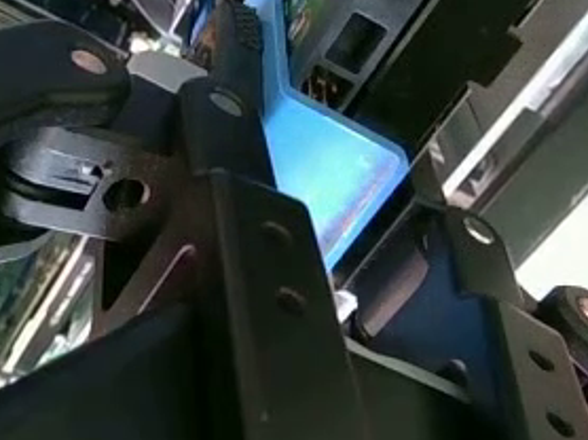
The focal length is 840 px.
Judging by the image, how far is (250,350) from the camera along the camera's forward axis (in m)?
0.077

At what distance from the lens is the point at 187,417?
76 mm

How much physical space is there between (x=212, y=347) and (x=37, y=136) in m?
0.038

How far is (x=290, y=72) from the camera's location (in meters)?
0.150

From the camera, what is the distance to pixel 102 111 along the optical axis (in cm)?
10.6

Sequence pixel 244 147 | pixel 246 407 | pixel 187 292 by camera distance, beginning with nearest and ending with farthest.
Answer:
pixel 246 407
pixel 187 292
pixel 244 147

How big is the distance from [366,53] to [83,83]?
62 mm

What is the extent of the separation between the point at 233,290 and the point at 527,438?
3.3 cm

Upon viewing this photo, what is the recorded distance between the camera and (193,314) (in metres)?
0.087

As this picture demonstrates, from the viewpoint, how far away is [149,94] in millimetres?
116

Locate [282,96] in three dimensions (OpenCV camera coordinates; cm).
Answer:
(-0.2, -2.0, 13.7)

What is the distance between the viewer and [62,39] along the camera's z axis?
11.0 cm

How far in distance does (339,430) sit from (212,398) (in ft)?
0.038

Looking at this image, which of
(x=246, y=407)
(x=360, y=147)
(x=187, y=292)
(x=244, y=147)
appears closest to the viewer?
(x=246, y=407)

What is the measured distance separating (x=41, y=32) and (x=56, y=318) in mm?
239

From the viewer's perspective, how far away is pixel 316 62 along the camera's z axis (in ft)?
0.501

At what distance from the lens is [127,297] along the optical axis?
10.9 cm

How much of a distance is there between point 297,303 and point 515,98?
0.125 metres

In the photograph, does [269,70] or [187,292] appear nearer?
[187,292]

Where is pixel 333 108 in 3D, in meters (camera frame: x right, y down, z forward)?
(0.007, -0.020, 0.151)

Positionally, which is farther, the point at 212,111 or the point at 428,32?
the point at 428,32

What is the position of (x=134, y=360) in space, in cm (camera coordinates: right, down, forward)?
(-1.5, 1.3, 7.9)
